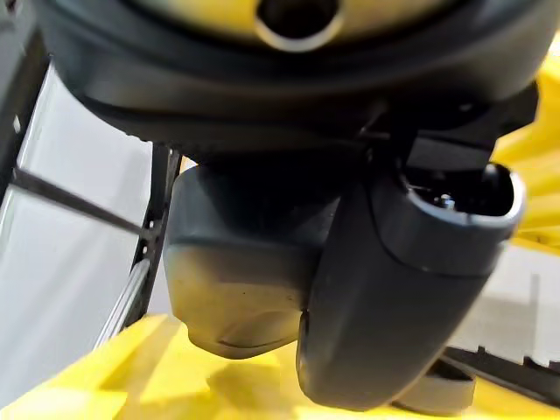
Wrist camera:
Question: need distance the point at (216, 212) to the point at (338, 382)
(in centimetres) Reply in plain English.
Answer: Looks like 6.5 cm.

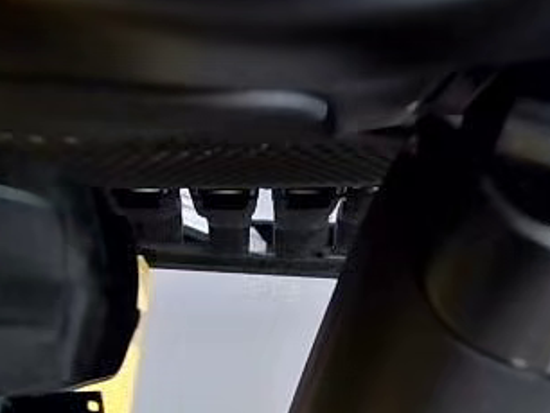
Question: need distance the point at (513, 106) to the point at (126, 133)
(in centimetres) Reply in plain English.
Answer: Looks like 4.2 cm.

